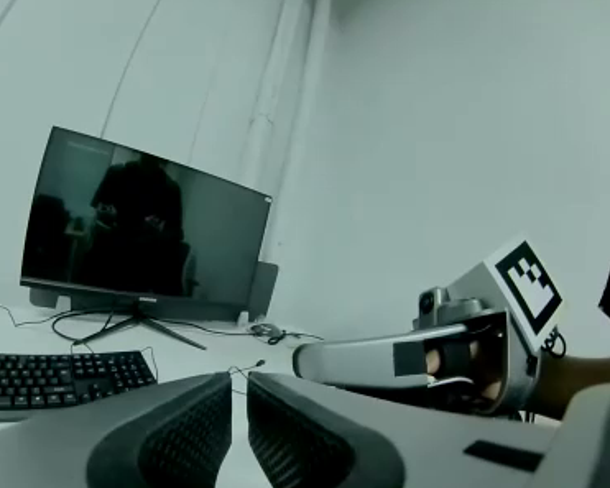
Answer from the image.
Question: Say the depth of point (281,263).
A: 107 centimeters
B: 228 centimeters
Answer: A

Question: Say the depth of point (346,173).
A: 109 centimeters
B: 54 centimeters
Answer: A

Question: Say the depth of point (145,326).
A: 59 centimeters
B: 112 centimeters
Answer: A

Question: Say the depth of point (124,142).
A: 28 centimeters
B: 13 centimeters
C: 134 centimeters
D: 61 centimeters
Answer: D

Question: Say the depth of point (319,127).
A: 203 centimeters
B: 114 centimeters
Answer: B

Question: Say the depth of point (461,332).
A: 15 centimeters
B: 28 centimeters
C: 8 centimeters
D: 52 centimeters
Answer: A

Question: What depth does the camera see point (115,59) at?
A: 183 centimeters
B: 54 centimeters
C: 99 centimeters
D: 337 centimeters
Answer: B

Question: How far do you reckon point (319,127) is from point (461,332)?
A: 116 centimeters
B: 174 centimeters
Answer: A

